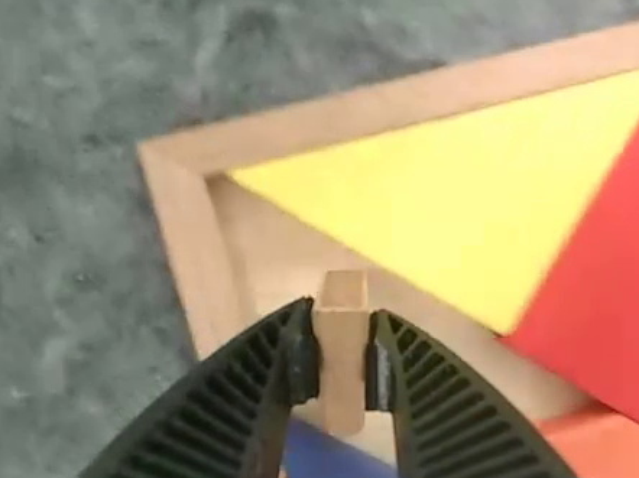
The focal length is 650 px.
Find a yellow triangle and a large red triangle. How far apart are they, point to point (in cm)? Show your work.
Yellow triangle: pixel (466, 204), depth ≈ 13.6 cm
Large red triangle: pixel (618, 315), depth ≈ 14.6 cm
Offset across the image ≈ 4.3 cm
Depth offset = 14.6 - 13.6 = 1.0 cm
Total distance = sqrt(offset across the image^2 + depth offset^2) = sqrt(4.3^2 + 1.0^2) = 4.4 cm
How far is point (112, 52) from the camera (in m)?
0.128
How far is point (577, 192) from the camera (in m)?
0.140
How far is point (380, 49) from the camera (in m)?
0.138
